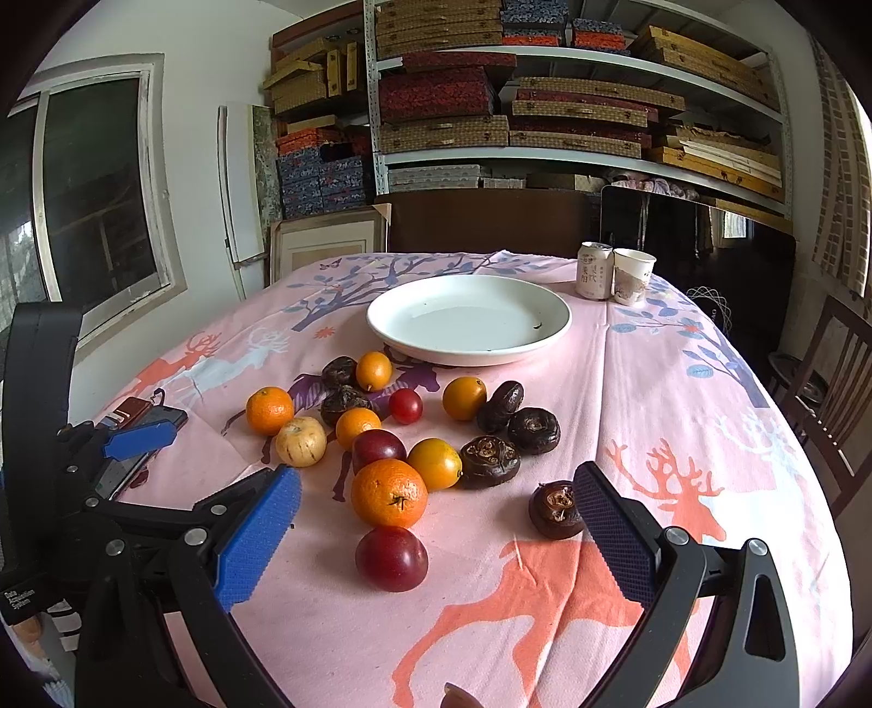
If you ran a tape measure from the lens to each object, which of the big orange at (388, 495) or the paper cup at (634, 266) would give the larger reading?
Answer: The paper cup.
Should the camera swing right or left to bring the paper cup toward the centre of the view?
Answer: Right.
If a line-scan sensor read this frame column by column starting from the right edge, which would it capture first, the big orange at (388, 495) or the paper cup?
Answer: The paper cup.
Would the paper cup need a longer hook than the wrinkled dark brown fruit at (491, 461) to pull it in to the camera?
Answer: Yes.
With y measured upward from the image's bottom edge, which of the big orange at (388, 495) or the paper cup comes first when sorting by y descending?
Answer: The paper cup.
